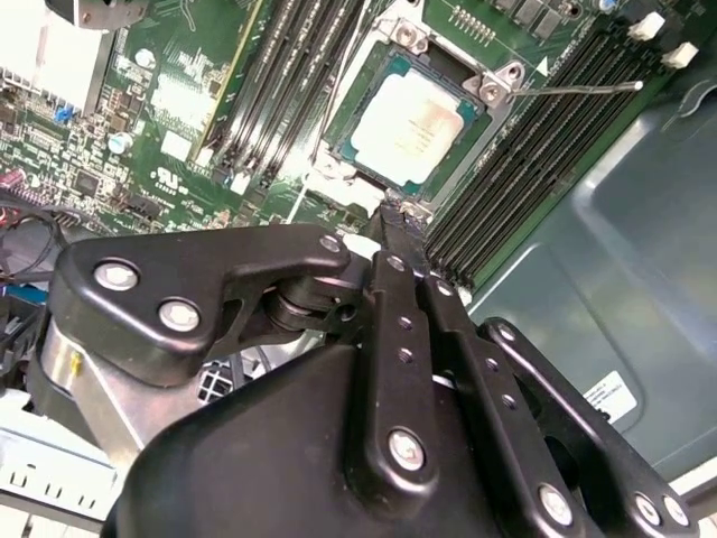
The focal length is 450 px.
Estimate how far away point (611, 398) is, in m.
0.157
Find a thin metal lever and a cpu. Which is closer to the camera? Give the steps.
Thin metal lever: pixel (583, 89), depth ≈ 15.7 cm
Cpu: pixel (417, 122), depth ≈ 20.7 cm
Comparison: 15.7 < 20.7
Answer: thin metal lever
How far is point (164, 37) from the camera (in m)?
0.199
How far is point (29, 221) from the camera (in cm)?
25.0
